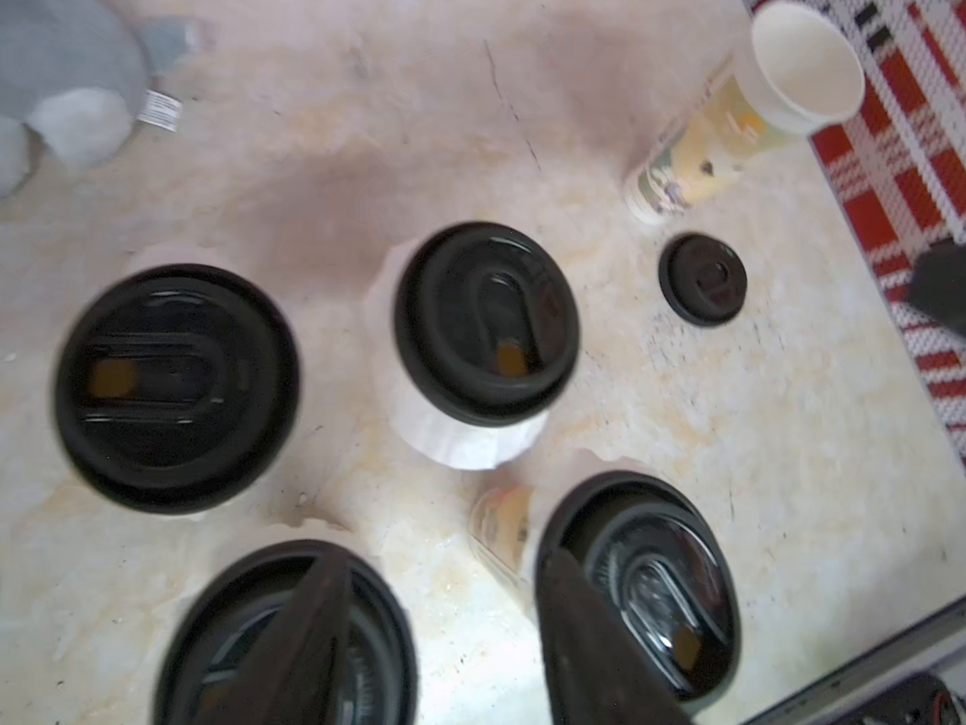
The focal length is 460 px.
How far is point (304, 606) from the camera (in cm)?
7.7
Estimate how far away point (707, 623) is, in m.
0.180
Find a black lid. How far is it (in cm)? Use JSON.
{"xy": [484, 315], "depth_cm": 19.4}
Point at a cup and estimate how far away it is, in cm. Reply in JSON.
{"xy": [787, 86], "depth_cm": 31.7}
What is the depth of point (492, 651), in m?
0.331
